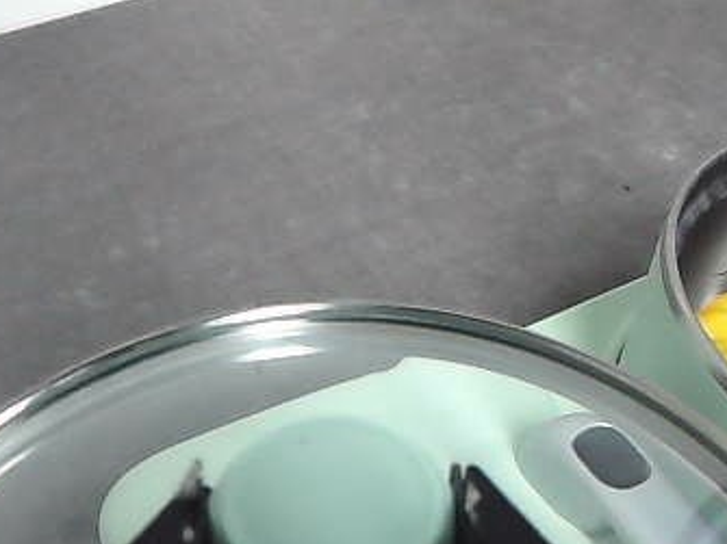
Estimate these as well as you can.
farther from lens, pixel <248, 371> or pixel <103, 267> ... pixel <103, 267>
farther one between pixel <346, 404> and pixel <409, 113> ... pixel <409, 113>
pixel <539, 486> compared to pixel <652, 298>, nearer ... pixel <539, 486>
pixel <116, 497> camera range ... 171 millimetres
3D dist pixel <539, 486> to pixel <116, 497> ... 74 millimetres
d(pixel <103, 267>, pixel <248, 371>) ... 320 millimetres
pixel <346, 404> to pixel <409, 113> dist ... 405 millimetres
